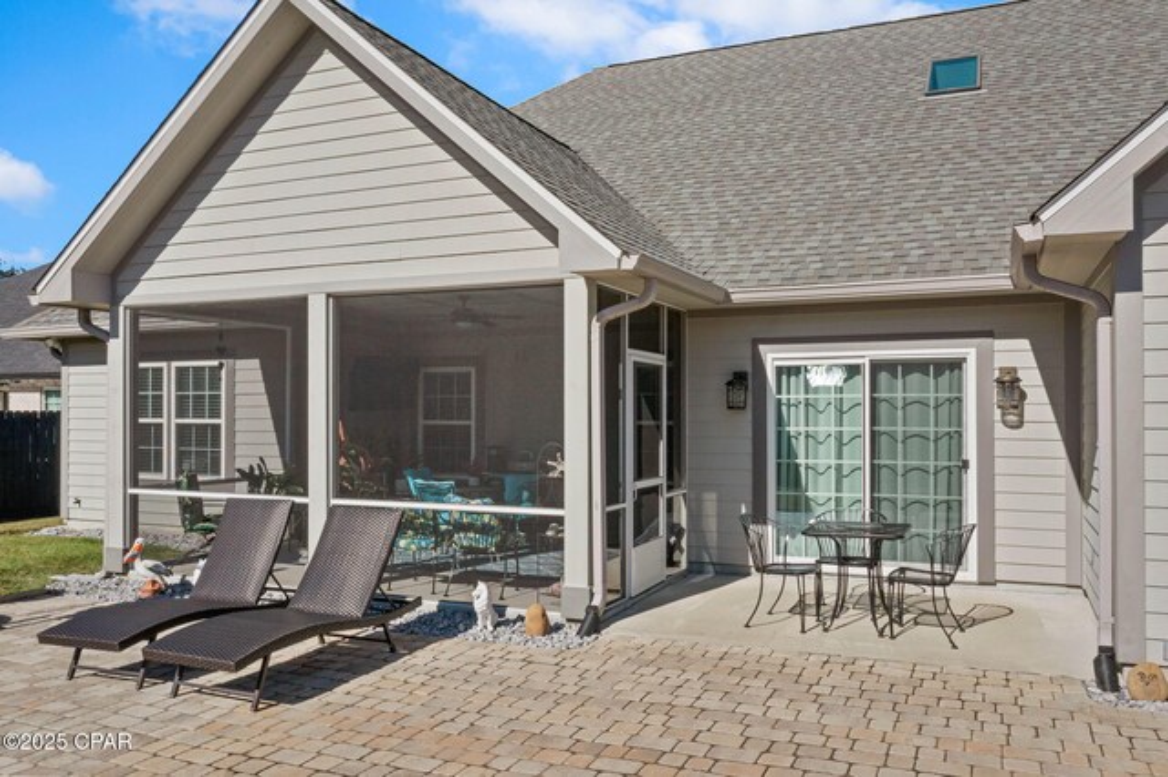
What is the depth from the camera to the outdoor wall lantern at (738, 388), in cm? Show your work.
Opposite edges: (736, 370), (736, 410)
True size parallel to the image plane ≈ 39.7 cm
Size in the image = 410 - 370 = 40 px
Focal length ≈ 920 px
Distance = focal length * true size / size in the image = 920 * 39.7 / 40 = 913.1 cm
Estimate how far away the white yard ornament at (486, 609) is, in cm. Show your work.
Opposite edges: (480, 580), (489, 632)
True size parallel to the image plane ≈ 40.3 cm
Size in the image = sqrt((489 - 480)^2 + (632 - 580)^2) = 53 px
Distance = focal length * true size / size in the image = 920 * 40.3 / 53 = 699.5 cm
